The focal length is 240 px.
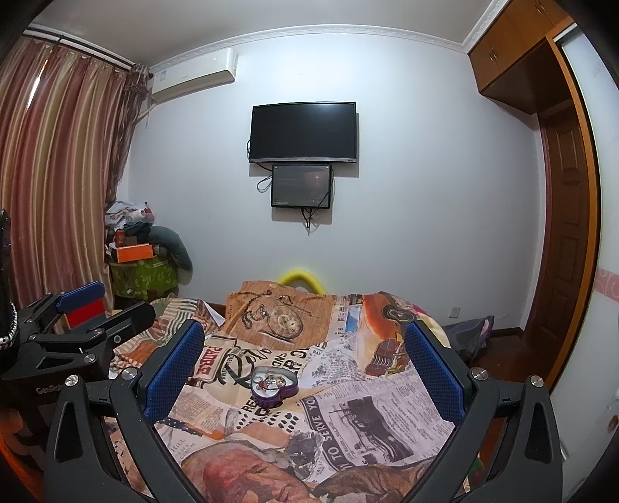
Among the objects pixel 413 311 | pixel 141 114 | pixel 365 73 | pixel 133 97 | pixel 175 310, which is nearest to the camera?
pixel 413 311

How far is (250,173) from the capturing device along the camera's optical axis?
5.339 feet

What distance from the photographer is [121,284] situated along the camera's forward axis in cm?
145.1

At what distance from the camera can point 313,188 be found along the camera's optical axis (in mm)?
1504

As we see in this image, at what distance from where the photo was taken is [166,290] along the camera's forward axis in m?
1.717

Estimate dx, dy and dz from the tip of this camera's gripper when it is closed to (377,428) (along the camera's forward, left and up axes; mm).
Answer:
(193, -131, -264)

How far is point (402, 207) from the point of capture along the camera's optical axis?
149.9cm

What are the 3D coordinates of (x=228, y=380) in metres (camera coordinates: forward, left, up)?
(0.472, 0.166, -0.283)

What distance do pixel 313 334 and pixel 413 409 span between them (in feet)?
1.578

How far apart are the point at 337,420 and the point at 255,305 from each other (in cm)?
55.0

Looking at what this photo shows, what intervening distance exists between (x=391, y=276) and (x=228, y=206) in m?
1.288

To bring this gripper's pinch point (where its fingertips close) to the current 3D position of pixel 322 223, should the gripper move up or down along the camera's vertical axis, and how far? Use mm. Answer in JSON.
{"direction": "up", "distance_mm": 253}

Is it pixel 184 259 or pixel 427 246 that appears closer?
pixel 427 246

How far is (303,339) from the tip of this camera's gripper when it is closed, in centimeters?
69.3

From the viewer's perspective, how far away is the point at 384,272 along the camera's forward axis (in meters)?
1.604

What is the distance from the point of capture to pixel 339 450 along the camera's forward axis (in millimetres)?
266

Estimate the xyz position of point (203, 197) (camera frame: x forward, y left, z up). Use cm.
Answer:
(171.6, 76.9, 45.4)

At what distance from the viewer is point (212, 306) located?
1172 millimetres

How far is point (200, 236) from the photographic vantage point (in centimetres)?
177.6

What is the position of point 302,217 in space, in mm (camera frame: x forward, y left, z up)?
(1626, -3, 261)

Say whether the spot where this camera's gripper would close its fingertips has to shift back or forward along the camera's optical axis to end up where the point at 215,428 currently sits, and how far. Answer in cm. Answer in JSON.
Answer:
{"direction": "forward", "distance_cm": 19.2}

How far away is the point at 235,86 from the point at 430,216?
178.7 centimetres

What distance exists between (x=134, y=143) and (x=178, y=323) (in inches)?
76.38

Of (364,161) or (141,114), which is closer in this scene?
(364,161)

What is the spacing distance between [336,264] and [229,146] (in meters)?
1.187

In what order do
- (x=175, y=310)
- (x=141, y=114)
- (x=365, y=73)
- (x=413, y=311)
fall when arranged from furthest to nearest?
(x=141, y=114) → (x=365, y=73) → (x=175, y=310) → (x=413, y=311)

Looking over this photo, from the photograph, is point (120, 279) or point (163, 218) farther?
point (163, 218)
